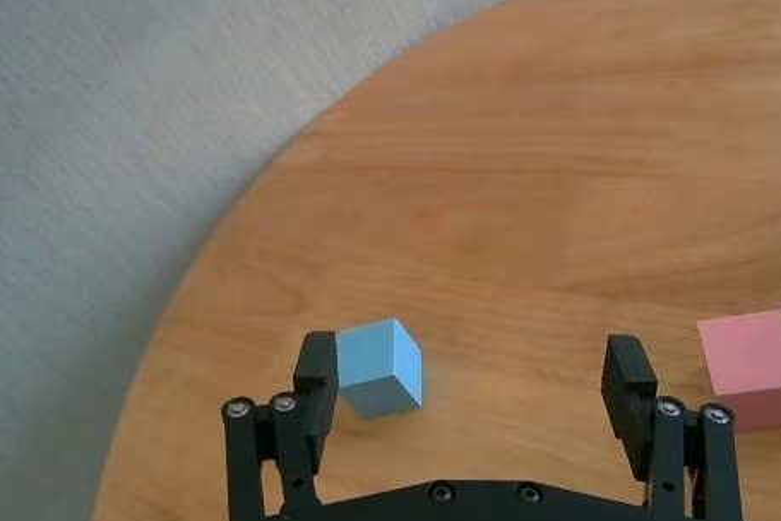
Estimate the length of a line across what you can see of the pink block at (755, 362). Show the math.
Actual size ≈ 3.9 cm
Edges: (745, 316), (770, 426)
Size in pixels = √((770 − 745)² + (426 − 316)²) = 113 px
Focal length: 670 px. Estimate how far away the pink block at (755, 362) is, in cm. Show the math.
Depth = focal length × actual size / size in pixels = 670 × 3.9 / 113 = 23.1 cm
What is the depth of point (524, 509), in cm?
11.0
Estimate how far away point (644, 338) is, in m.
0.29
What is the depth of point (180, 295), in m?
0.43
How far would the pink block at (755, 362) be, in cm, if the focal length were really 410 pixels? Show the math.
Depth = focal length × actual size / size in pixels = 410 × 3.9 / 113 = 14.2 cm
